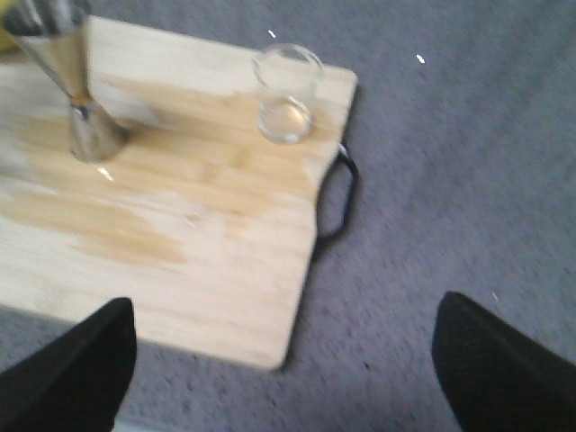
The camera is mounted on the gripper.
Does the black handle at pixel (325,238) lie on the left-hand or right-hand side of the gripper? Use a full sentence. Compared with the jaws, the black handle at pixel (325,238) is off to the right.
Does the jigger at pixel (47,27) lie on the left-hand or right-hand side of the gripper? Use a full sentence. Compared with the jaws, the jigger at pixel (47,27) is off to the left.
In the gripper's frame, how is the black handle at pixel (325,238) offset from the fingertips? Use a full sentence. Measured from the fingertips in the end effector's frame, the black handle at pixel (325,238) lies 2.6 cm to the right, 6.1 cm down and 18.7 cm forward.
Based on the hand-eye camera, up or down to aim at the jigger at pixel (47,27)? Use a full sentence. In the camera picture, the vertical way to aim at the jigger at pixel (47,27) is up.
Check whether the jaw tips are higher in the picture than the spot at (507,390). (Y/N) Y.
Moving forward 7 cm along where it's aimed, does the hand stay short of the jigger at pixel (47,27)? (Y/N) Y.
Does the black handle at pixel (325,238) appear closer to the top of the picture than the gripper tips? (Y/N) Y.
